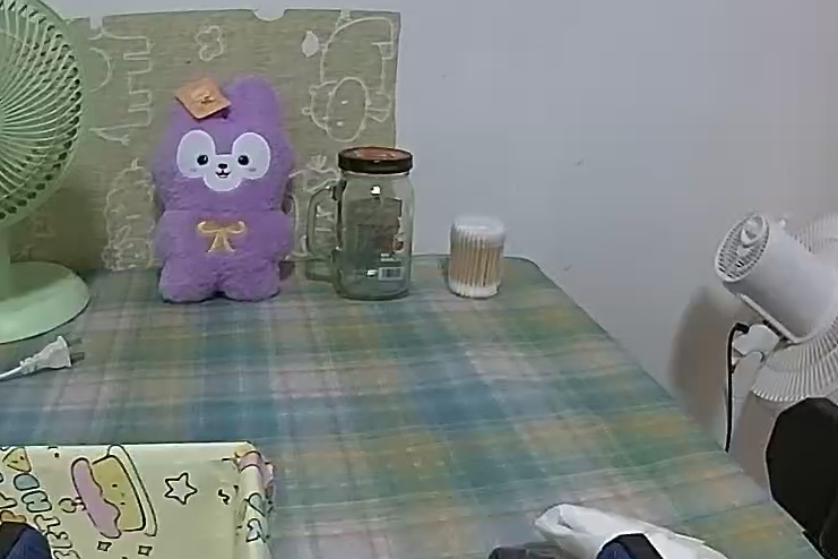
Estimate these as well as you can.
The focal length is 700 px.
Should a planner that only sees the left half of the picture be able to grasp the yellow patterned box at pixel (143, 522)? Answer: yes
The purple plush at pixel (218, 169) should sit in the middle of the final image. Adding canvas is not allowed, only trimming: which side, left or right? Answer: right
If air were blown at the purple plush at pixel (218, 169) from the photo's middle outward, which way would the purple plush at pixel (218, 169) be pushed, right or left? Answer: left
